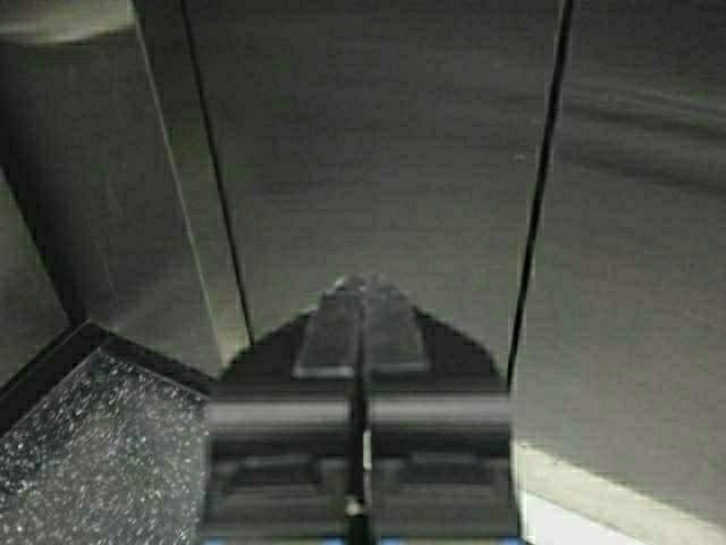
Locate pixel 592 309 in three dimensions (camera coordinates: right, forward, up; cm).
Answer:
(22.3, 82.7, -6.3)

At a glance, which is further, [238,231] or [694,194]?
[238,231]

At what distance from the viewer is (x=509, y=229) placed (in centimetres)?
80.8

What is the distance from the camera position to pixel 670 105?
2.069 feet

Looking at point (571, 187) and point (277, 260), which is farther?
point (277, 260)

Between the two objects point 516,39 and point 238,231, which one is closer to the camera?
point 516,39

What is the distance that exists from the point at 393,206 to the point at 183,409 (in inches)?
24.56

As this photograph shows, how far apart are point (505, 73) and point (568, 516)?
2.381ft

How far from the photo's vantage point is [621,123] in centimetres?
66.3

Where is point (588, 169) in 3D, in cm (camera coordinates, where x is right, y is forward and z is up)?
(18.7, 71.2, 8.3)

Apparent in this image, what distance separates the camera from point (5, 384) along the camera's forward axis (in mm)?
1246

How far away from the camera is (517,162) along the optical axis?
74.7 centimetres

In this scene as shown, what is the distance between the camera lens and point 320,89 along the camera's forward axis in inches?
31.72

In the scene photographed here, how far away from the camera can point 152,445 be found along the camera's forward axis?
3.948ft

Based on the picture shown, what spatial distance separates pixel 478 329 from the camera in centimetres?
94.2

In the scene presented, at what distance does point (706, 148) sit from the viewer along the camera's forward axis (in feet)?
2.102

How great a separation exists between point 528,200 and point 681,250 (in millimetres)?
161

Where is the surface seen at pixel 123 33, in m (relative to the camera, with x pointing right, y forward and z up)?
(-0.332, 0.878, 0.269)

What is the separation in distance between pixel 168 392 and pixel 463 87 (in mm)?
841

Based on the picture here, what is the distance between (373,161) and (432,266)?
0.156m

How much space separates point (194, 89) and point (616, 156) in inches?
20.16
